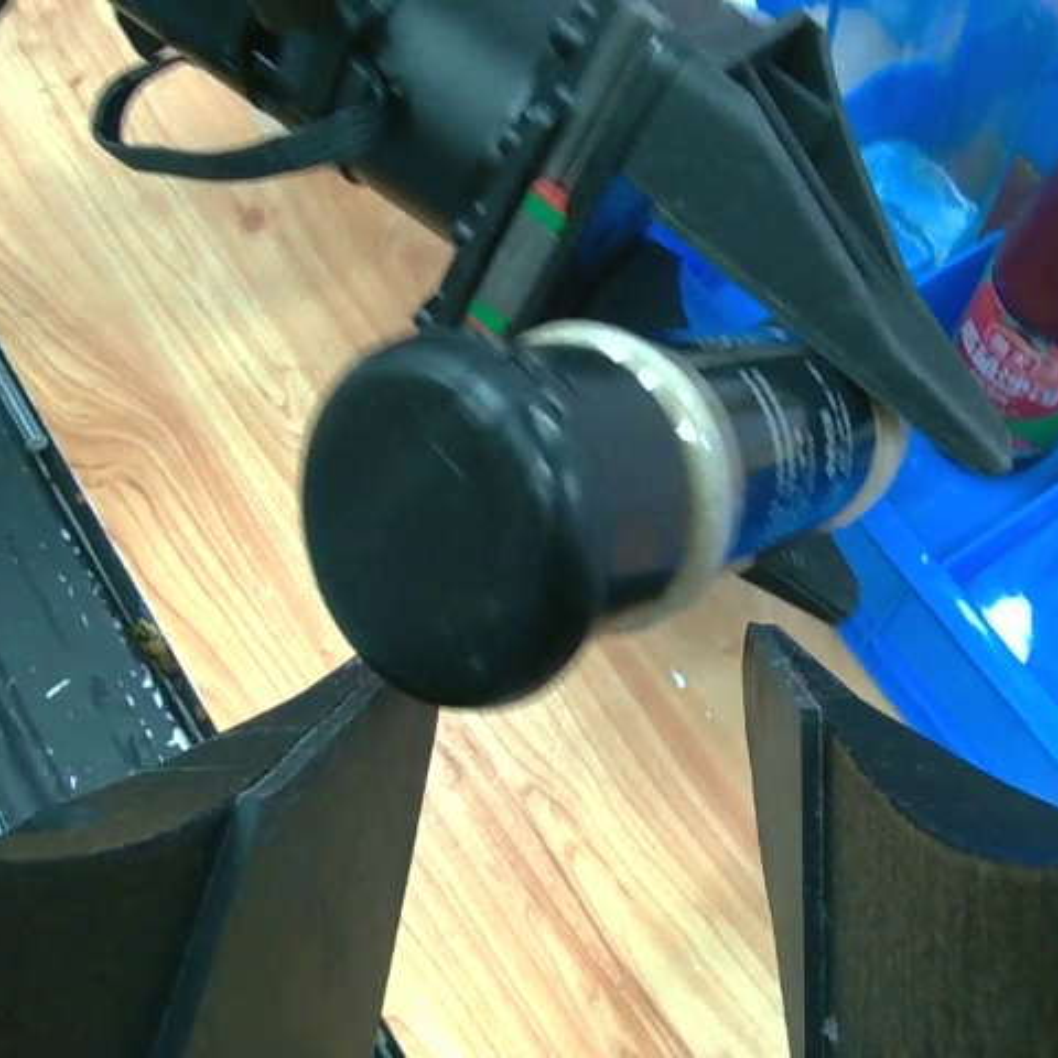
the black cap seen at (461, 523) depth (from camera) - 10.0 centimetres.
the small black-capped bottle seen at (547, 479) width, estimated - 3.9 centimetres.
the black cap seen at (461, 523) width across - 3.7 centimetres.
